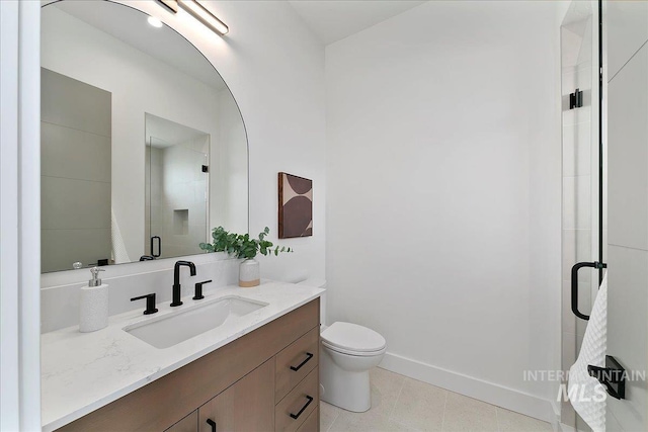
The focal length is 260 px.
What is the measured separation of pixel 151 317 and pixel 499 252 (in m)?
2.06

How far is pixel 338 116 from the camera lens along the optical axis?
248 cm

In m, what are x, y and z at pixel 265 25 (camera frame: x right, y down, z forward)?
(-0.41, -1.33, 1.84)

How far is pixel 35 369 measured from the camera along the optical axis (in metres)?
0.29

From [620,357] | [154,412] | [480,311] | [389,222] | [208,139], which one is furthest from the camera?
[389,222]

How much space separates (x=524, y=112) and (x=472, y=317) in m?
1.44

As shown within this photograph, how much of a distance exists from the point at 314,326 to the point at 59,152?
4.22 feet

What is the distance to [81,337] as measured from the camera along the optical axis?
33.9 inches

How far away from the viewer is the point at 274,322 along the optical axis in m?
1.09

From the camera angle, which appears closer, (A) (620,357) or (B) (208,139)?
(A) (620,357)

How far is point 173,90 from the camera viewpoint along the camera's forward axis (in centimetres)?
132

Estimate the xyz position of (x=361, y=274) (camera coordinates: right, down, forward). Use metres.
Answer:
(0.34, 0.52, 2.34)

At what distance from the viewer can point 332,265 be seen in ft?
8.20

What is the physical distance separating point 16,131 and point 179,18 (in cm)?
145

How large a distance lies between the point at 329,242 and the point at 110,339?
1832 millimetres

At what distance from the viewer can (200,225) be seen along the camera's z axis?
144 cm

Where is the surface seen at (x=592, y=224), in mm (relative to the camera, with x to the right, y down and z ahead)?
(1283, 39, 1253)

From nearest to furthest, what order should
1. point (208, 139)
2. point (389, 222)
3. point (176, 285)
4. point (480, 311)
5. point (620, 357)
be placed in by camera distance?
1. point (620, 357)
2. point (176, 285)
3. point (208, 139)
4. point (480, 311)
5. point (389, 222)

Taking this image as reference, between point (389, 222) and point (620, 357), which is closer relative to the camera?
point (620, 357)

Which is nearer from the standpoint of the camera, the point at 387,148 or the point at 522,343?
the point at 522,343

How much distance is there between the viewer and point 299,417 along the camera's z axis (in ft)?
4.12

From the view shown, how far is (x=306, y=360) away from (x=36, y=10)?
1.39 metres

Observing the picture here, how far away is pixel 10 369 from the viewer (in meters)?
0.26
